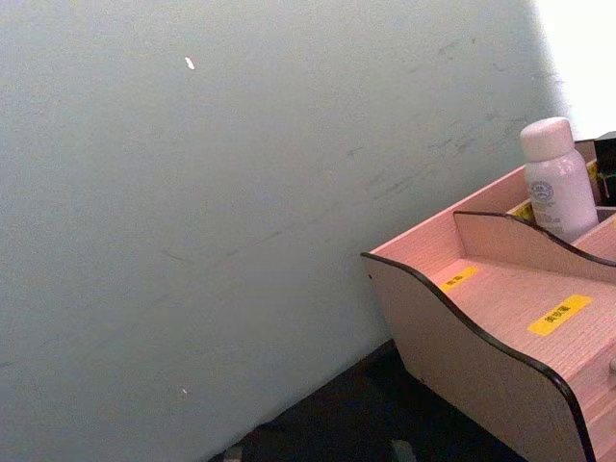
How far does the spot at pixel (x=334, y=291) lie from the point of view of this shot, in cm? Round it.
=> About 48 centimeters.
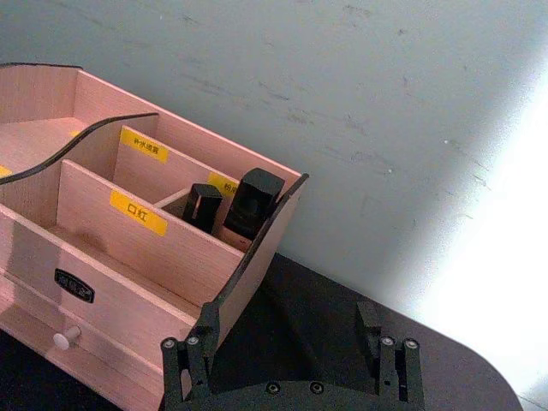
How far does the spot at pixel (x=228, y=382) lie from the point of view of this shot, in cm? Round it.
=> About 26 centimeters.
